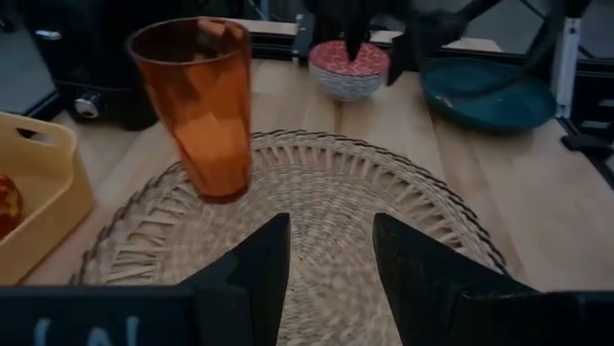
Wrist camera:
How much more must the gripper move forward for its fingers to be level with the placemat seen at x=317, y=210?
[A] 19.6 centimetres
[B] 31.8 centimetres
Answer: A
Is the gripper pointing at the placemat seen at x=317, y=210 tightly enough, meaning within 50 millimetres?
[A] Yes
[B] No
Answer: B
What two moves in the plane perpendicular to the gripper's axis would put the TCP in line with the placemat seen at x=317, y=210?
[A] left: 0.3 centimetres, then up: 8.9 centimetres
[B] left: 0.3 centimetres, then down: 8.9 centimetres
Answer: B
